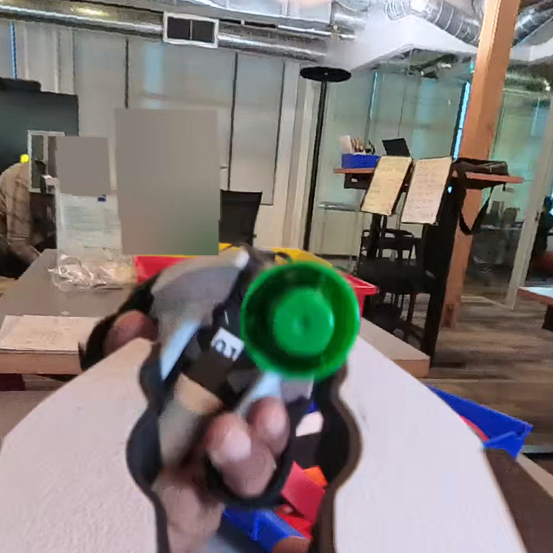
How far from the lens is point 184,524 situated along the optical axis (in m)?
0.217

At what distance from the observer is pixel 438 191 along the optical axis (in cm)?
293.3

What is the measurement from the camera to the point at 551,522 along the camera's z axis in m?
0.076

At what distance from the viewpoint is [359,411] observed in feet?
0.325

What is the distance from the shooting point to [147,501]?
0.077 metres
